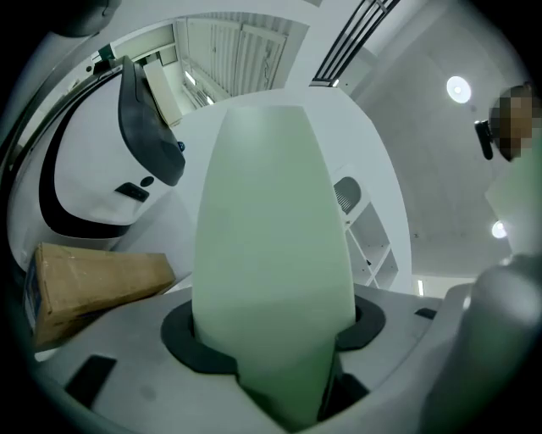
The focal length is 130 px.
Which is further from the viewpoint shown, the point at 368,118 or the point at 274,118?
the point at 368,118

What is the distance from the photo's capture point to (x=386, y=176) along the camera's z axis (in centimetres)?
120.8

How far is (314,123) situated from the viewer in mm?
1048

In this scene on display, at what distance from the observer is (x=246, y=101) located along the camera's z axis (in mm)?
925

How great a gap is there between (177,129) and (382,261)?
1773 millimetres

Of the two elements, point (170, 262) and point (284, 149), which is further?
point (170, 262)

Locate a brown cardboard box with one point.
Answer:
[94,280]

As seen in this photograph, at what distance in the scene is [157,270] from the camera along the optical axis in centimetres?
42.5

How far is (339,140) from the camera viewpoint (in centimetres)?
108.0

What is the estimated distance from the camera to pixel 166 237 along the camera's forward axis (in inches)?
23.79

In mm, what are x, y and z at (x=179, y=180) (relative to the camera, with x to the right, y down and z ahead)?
(-580, -224, 684)

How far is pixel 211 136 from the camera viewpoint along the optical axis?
2.583ft

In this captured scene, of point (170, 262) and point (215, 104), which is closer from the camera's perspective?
point (170, 262)

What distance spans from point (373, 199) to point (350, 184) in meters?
0.627

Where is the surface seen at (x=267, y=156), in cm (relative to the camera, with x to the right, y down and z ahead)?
(-0.4, -4.6, 9.3)

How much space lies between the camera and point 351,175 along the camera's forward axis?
2.303 feet

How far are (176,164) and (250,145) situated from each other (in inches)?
18.97
